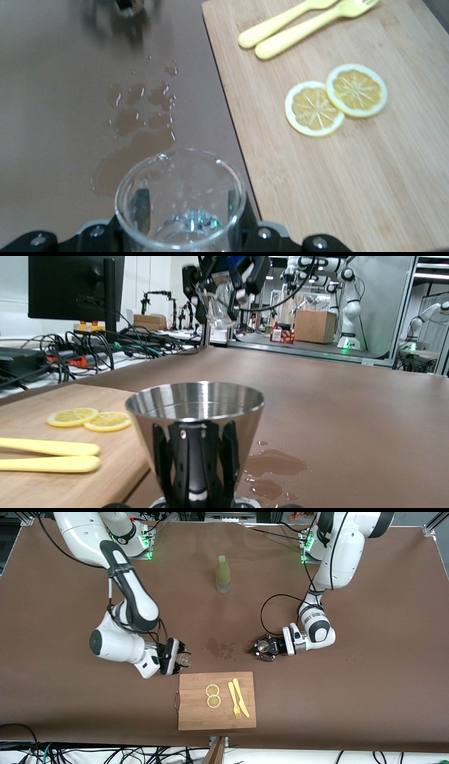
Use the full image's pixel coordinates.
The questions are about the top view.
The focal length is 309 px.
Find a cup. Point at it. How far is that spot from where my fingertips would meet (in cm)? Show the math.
Where the fingertips would meet: at (190, 206), depth ≈ 16.4 cm
Cup: at (181, 209), depth ≈ 19.1 cm
Forward = object depth − fingertip depth = 19.1 − 16.4 = 2.7 cm
Right of the fingertips ≈ -0.8 cm
Down from the fingertips ≈ 1.2 cm
Distance = √(forward² + right² + down²) = √(2.7² + (-0.8)² + 1.2²) = 3.1 cm
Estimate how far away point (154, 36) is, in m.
0.410
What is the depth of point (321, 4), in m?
0.355
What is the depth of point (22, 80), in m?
0.422
